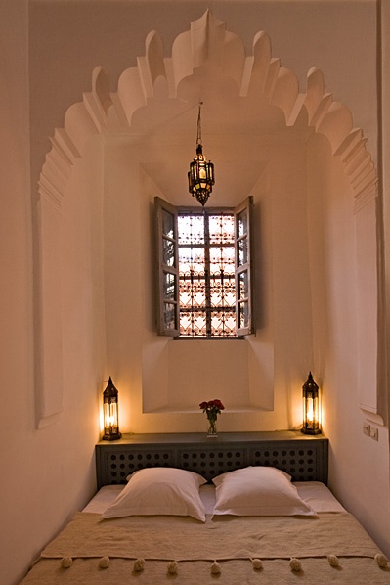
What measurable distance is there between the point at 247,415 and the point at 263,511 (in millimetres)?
1107

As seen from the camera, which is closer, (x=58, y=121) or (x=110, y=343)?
(x=58, y=121)

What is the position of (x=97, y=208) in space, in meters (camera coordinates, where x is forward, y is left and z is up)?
(3.91, 0.85, 0.72)

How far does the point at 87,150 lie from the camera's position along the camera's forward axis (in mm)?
3636

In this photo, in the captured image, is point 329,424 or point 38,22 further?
point 329,424

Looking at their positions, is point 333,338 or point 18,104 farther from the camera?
point 333,338

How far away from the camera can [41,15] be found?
99.5 inches

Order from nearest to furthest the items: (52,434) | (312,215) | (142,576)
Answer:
(142,576), (52,434), (312,215)

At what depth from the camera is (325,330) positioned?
145 inches

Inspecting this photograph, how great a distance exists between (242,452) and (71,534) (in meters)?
1.49

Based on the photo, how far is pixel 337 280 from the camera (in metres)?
3.35

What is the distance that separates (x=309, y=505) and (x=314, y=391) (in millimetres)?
1030

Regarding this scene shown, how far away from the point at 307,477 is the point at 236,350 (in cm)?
142

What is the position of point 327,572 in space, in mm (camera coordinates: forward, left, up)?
(2198, -657, -1385)

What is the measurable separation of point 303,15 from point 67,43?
1336mm

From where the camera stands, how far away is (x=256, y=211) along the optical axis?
448 centimetres

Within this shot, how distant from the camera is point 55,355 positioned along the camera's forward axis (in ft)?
8.63

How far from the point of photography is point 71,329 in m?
3.13

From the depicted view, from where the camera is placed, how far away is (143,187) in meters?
4.23

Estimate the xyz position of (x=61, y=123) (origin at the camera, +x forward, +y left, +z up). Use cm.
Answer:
(250, 74, 93)

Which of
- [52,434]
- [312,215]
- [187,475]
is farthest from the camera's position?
[312,215]

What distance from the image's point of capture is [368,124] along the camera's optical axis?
256 cm

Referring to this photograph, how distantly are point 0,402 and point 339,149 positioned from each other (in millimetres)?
2365
